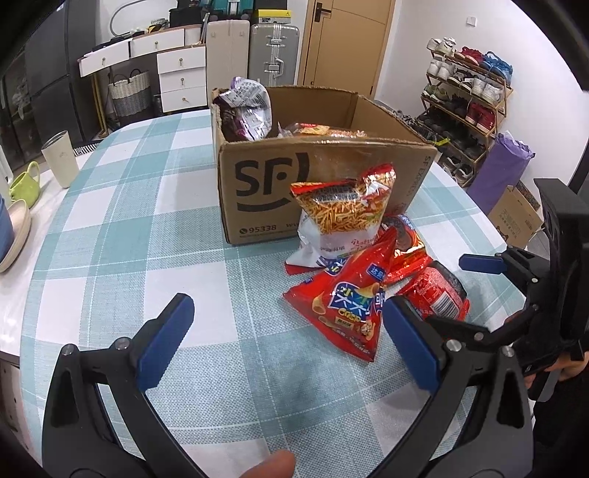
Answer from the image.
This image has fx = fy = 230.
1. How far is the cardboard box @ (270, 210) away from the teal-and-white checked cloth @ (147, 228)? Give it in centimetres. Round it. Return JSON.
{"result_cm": 18}
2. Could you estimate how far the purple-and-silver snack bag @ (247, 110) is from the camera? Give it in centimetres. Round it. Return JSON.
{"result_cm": 26}
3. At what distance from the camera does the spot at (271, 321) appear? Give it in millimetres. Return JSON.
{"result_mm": 217}
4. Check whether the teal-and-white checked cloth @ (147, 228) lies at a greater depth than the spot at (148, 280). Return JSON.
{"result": true}
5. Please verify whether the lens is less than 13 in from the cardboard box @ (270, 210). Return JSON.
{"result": true}
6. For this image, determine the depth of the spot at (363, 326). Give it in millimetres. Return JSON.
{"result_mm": 174}
